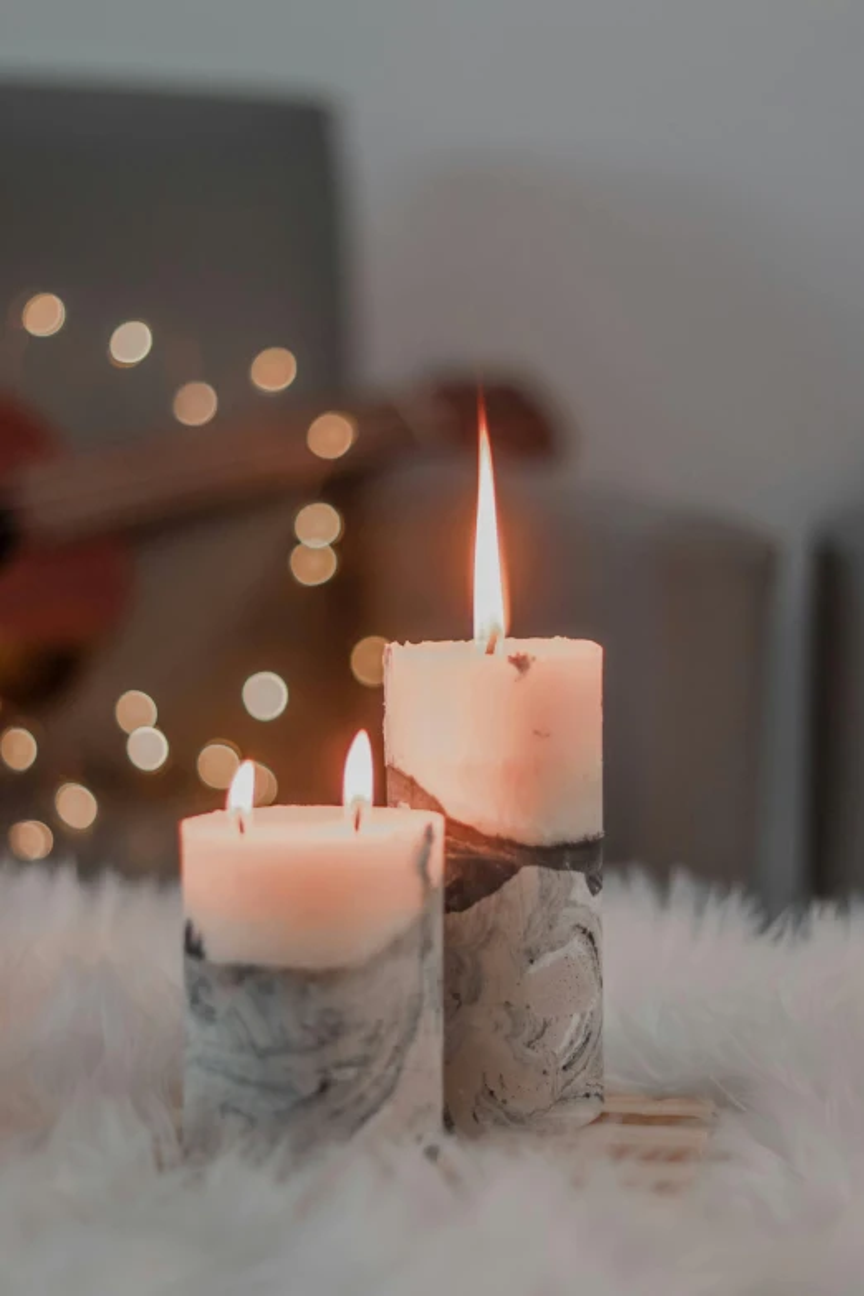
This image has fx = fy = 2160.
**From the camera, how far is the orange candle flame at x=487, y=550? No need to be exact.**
62 centimeters

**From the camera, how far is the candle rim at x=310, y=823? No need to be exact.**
58 centimeters

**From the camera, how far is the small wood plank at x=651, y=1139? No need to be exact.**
58 centimeters

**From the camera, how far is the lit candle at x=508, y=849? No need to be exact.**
59 centimeters

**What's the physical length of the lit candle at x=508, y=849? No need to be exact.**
20 centimeters

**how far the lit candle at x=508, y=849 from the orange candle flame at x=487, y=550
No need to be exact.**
9 centimeters

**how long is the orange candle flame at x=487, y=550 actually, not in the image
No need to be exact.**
7 centimeters

